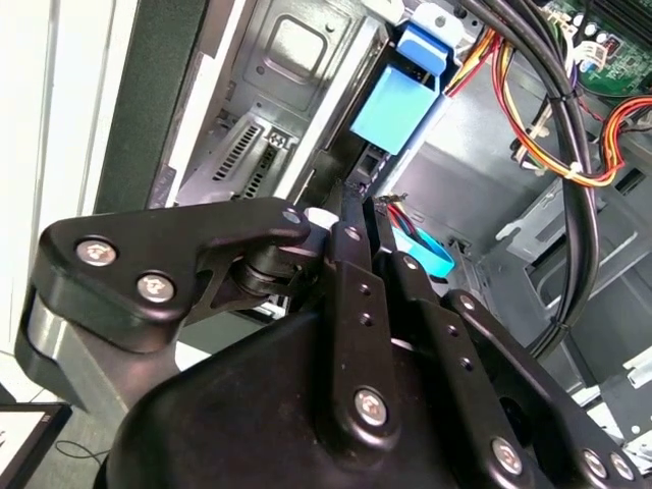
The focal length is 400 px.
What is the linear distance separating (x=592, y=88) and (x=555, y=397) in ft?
0.807

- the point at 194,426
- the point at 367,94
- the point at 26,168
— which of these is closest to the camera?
the point at 194,426

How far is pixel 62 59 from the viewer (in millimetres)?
294

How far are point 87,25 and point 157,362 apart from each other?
30.5cm

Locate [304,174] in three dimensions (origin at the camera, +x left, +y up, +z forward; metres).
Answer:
(0.008, 0.027, 0.163)

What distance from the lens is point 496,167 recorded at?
313 millimetres

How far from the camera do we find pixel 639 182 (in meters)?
0.238

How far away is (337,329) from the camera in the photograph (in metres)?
0.076

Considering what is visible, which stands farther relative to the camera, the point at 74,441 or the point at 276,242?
the point at 74,441

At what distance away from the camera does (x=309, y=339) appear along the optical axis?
0.266 ft

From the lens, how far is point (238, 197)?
0.216 metres

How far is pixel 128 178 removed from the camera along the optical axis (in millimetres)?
147

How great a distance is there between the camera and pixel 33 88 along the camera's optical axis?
1.012ft

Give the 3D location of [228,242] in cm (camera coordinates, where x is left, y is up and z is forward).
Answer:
(2.2, 0.0, 9.2)

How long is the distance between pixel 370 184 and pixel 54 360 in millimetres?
123

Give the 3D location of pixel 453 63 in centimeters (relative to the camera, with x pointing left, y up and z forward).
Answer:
(-4.5, 6.2, 13.9)

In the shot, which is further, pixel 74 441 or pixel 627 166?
pixel 74 441

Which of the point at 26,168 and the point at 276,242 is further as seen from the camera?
the point at 26,168

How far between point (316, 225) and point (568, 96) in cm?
16.7

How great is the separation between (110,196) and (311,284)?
92mm

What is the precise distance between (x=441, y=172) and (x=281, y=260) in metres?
0.243

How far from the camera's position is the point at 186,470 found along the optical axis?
0.166 ft

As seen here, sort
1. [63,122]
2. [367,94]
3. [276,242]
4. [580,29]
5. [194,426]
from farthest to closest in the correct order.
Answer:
[63,122] → [580,29] → [367,94] → [276,242] → [194,426]
